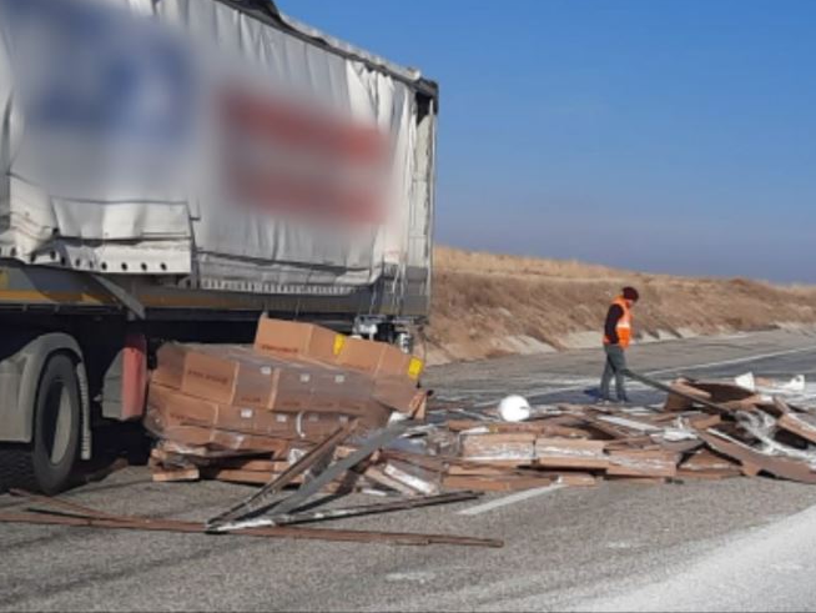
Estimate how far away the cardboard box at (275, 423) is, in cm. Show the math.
Edge pixels: (252, 411), (299, 437)
Actual size ≈ 42.6 cm
Size in the image = sqrt((299 - 252)^2 + (437 - 411)^2) = 54 px
Focal length ≈ 1420 px
Distance from the camera = focal length * actual size / size in the image = 1420 * 42.6 / 54 = 1120.2 cm
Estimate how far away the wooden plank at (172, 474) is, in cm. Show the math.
Edge pixels: (151, 477), (200, 474)
Actual size ≈ 37.5 cm
Size in the image = sqrt((200 - 151)^2 + (477 - 474)^2) = 49 px
Distance from the camera = focal length * actual size / size in the image = 1420 * 37.5 / 49 = 1086.7 cm
